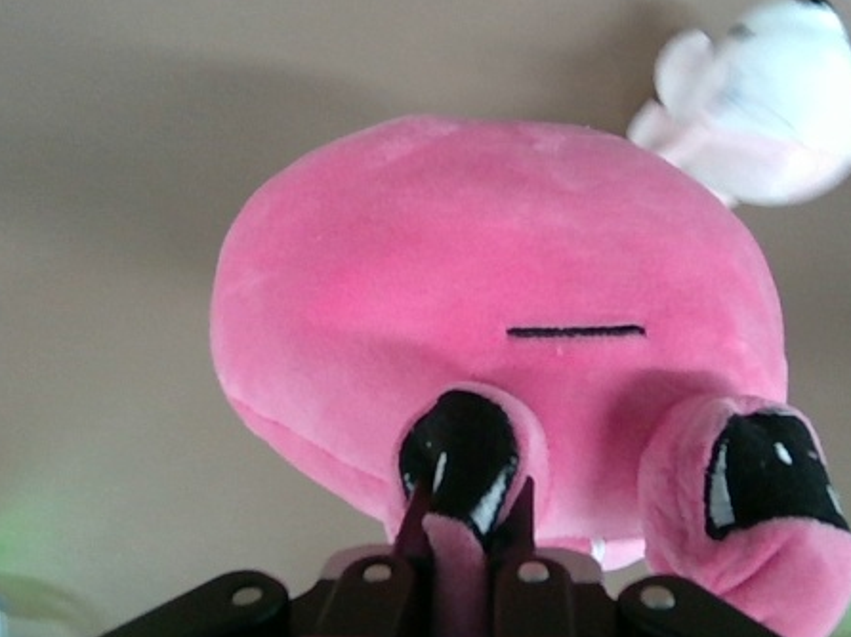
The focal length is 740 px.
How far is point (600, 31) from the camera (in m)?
0.51
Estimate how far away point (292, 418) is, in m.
0.20
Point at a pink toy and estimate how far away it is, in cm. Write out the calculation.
Pixel: (472, 306)
Edges: (216, 288), (793, 408)
Span in pixels = sqrt((793 - 216)**2 + (408 - 288)**2) = 589 px
Real span ~ 15.3 cm
Distance = focal length * real span / span in pixels = 740 * 15.3 / 589 = 19.2 cm
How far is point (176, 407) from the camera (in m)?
0.58
